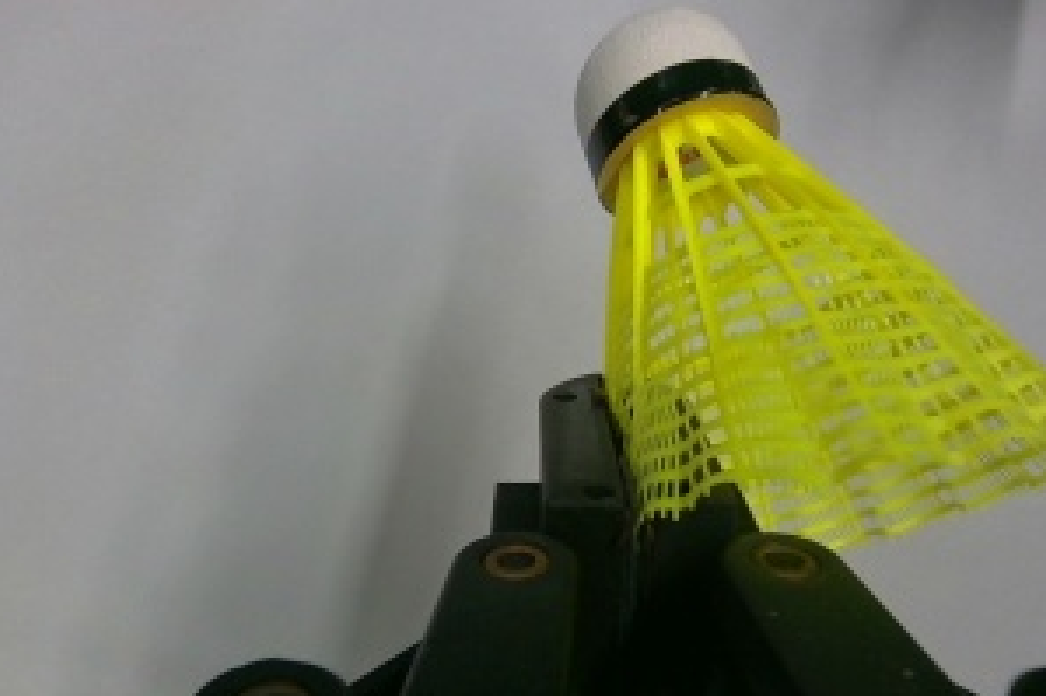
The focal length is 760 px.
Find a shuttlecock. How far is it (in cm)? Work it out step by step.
Location: (820, 386)
Opposite edges: (634, 470), (880, 226)
Size in pixels = √((880 - 634)² + (470 - 226)²) = 346 px
True size ≈ 4.0 cm
Distance from the camera = focal length · true size / size in pixels = 760 · 4.0 / 346 = 8.8 cm
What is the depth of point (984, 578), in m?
0.225
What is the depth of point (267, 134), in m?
0.254
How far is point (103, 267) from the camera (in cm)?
24.4
